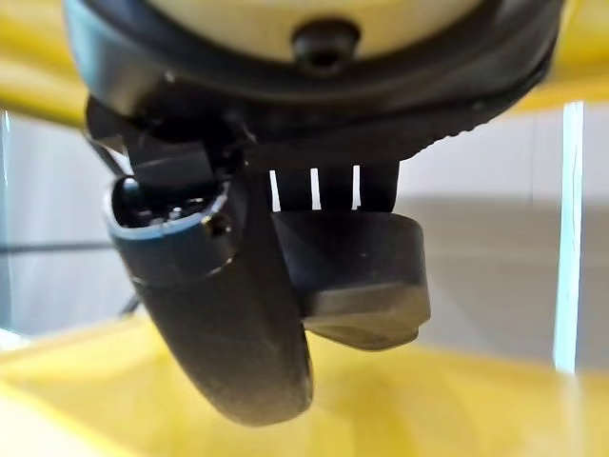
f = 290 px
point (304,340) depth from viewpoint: 0.083 m
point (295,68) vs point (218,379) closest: Point (295,68)
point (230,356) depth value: 0.069 m
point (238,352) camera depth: 0.069 m
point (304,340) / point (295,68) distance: 0.067 m
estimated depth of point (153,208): 0.058 m
